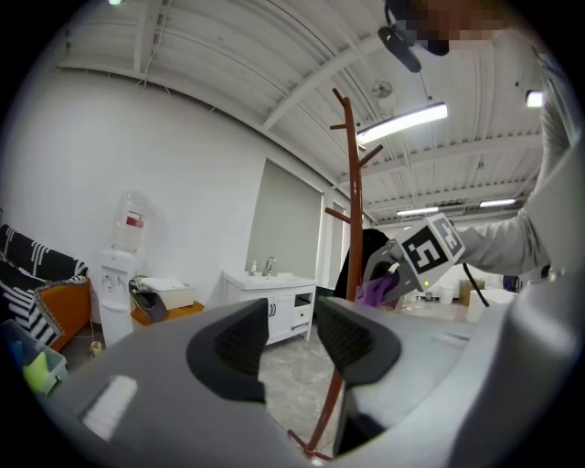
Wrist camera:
Of the pole at (352, 219) and the purple cloth at (375, 292), the camera is farther from the pole.
Of the point at (248, 209) and the point at (354, 266), the camera is farther from the point at (248, 209).
Of the point at (390, 200) and the point at (236, 228), the camera is farther from the point at (390, 200).
